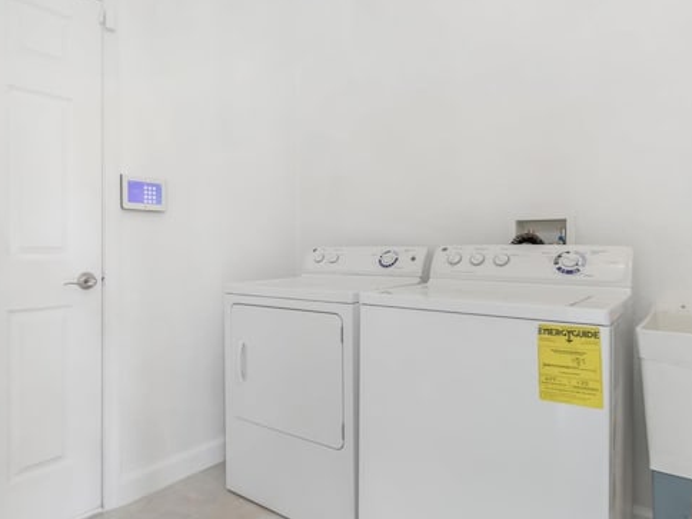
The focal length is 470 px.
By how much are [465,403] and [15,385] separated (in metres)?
1.56

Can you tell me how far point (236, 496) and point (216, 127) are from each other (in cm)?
173

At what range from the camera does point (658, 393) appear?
1.31m

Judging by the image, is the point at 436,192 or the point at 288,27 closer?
the point at 436,192

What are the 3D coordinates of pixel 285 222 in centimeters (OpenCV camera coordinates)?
(-36, -22, 276)

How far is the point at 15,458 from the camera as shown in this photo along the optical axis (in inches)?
65.4

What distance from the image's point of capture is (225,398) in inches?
88.9

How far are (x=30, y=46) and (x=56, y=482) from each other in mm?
1634

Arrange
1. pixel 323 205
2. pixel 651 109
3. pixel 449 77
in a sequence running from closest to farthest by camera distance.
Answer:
pixel 651 109 < pixel 449 77 < pixel 323 205

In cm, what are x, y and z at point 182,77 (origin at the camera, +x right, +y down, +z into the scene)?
(-77, -85, 217)

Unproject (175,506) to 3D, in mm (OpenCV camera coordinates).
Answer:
(-710, 1025, 1954)

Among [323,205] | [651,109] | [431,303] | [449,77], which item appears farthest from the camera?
[323,205]

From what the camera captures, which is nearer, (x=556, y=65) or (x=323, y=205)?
(x=556, y=65)

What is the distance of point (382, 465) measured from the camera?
61.9 inches

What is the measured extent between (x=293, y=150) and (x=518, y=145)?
130 centimetres

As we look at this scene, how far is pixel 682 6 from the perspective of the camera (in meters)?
1.74

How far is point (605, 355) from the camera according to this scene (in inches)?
47.6

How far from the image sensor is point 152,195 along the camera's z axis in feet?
6.65

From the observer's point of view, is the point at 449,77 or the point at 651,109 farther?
the point at 449,77

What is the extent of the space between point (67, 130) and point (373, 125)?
1435 mm

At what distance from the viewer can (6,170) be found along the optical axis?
1.63m

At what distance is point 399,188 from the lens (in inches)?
95.2

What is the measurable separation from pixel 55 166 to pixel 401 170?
5.05 feet
